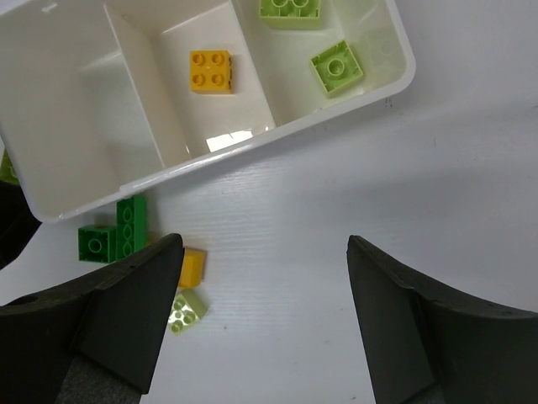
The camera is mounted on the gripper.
What is the current distance between the fingertips and the white tray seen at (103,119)? Reply in plain English. Answer: Roughly 24.3 cm.
